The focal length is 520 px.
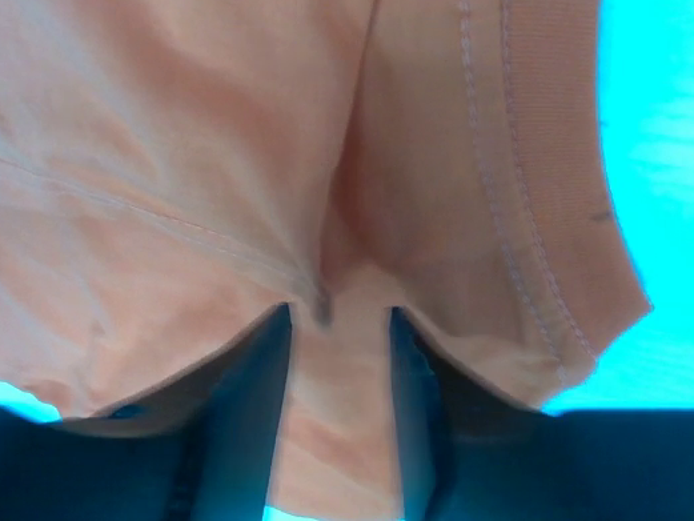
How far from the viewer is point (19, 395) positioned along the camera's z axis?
0.33 m

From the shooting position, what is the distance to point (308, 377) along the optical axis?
7.66 inches

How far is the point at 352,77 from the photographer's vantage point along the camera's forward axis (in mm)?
125

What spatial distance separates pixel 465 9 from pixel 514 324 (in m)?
0.08

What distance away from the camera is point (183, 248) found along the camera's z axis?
0.18 m

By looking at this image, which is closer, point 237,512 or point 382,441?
point 237,512

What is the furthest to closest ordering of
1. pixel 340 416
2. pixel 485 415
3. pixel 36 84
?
pixel 340 416 > pixel 36 84 > pixel 485 415

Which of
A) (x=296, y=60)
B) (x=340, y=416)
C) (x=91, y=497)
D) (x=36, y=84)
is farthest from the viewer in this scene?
(x=340, y=416)

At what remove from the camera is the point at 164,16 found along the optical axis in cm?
13.2

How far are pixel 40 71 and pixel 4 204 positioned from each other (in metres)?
0.08

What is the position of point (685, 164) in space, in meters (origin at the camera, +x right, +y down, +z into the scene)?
(0.072, -0.020, 0.108)

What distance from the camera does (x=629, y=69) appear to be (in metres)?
0.10

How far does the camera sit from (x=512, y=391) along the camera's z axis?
15.8 centimetres

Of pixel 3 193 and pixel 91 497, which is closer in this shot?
pixel 91 497

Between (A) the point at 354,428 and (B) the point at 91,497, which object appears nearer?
(B) the point at 91,497

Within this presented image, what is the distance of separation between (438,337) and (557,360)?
3.4cm

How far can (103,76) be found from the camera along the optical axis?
0.494 ft

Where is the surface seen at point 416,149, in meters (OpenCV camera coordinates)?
(0.017, -0.027, 0.129)

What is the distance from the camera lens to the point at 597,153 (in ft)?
0.37

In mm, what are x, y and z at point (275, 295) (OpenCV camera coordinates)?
(-24, 11, 175)

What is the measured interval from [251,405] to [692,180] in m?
0.10

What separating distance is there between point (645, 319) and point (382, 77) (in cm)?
9.1

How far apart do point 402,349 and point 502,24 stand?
0.07 meters
